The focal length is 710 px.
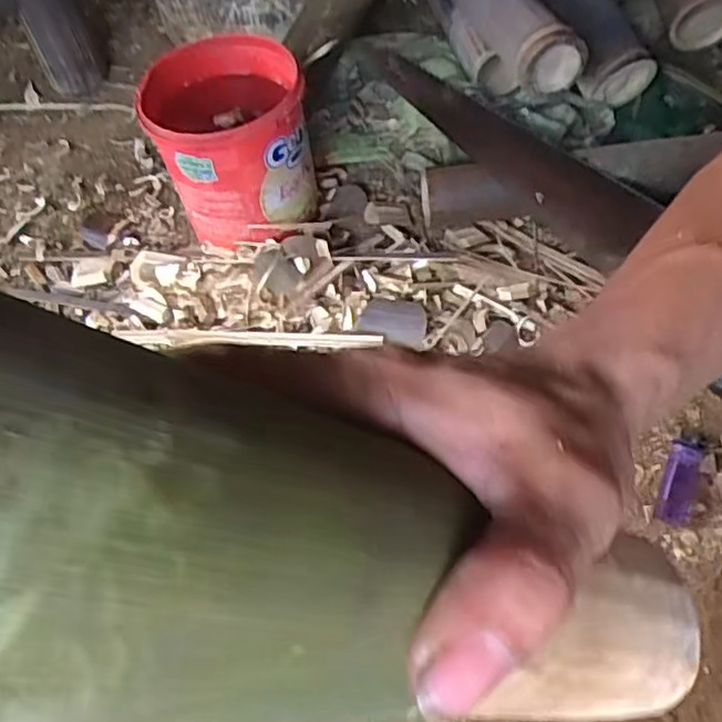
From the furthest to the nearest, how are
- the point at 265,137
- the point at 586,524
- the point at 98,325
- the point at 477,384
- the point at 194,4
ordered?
the point at 194,4, the point at 98,325, the point at 265,137, the point at 477,384, the point at 586,524

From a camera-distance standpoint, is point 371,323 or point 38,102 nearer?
point 371,323

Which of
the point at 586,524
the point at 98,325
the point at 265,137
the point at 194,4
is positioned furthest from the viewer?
the point at 194,4

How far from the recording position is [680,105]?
800mm

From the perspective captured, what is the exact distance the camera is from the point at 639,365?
0.678 ft

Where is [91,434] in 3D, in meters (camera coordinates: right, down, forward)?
(-0.038, 0.010, 0.099)

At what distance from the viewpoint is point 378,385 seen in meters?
0.173

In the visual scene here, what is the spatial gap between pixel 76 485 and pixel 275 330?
540mm

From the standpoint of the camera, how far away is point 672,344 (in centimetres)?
21.3

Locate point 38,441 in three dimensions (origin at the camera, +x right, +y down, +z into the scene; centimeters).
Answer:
(-4.2, 1.0, 9.3)

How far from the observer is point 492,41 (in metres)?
0.712

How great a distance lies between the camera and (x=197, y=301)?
0.651 meters

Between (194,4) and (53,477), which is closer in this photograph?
(53,477)

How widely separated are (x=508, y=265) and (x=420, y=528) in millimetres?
559

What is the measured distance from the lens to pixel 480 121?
687 mm

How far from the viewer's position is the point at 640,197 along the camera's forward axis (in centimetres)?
66.9

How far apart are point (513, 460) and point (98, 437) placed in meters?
0.099

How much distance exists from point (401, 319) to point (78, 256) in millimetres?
329

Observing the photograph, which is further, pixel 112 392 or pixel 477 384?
pixel 477 384

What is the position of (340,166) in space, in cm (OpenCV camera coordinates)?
(-2.1, -20.2, 73.8)

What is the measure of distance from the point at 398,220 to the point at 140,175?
0.929 ft

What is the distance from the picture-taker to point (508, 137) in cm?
67.0
